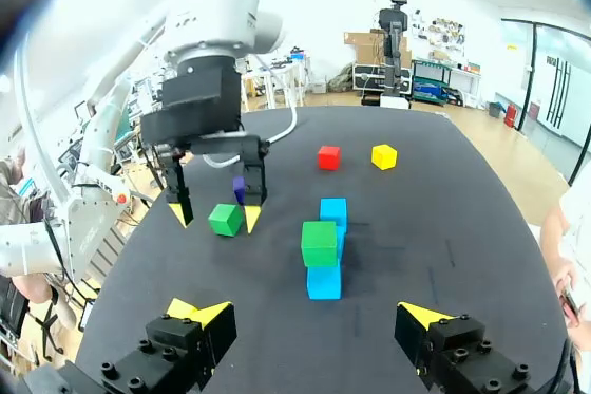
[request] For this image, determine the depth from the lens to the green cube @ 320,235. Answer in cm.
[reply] Approximately 19.0 cm.
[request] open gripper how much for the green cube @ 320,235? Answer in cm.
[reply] It's about 2.9 cm across.
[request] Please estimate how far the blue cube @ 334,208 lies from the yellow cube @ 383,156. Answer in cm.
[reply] Close to 15.3 cm.
